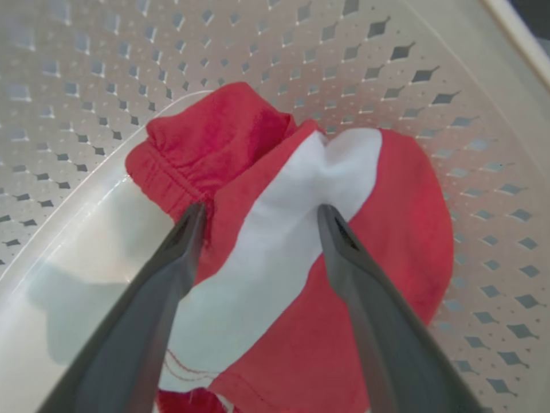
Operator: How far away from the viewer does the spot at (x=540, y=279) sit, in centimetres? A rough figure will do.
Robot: About 13 cm from the camera.
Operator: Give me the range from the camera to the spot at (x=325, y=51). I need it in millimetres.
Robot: 118 mm, roughly.
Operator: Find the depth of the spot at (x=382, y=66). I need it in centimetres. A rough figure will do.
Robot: Roughly 12 cm.
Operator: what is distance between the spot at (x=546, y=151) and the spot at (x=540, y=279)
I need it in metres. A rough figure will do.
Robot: About 0.06 m, straight-line.
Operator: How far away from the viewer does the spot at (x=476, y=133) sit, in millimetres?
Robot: Looks like 122 mm.
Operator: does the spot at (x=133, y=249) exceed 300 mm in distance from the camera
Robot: No
